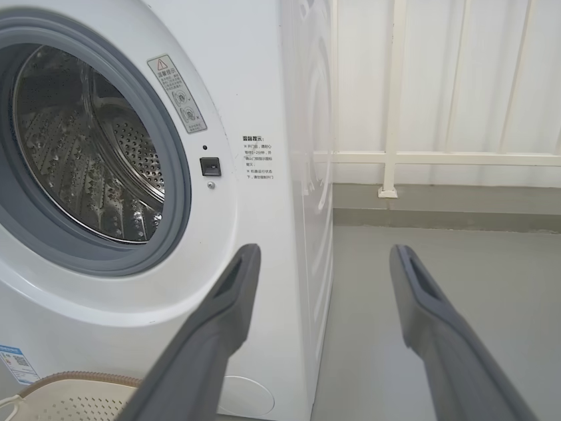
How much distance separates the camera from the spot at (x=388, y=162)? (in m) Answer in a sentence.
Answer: The estimated depth of the spot at (x=388, y=162) from the camera is 1.092 m.
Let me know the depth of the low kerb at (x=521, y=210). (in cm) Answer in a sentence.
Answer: The estimated depth of the low kerb at (x=521, y=210) from the camera is 97.3 cm.
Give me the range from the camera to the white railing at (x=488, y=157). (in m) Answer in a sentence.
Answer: From where the picture was taken, the white railing at (x=488, y=157) is about 1.006 m away.
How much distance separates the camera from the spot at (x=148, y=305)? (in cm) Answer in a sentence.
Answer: The z-distance from the camera to the spot at (x=148, y=305) is 49.6 cm.
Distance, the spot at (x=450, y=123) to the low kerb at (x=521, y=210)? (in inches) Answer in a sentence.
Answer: From the spot at (x=450, y=123) to the low kerb at (x=521, y=210) it is 14.2 in.
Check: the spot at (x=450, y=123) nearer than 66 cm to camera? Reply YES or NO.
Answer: NO
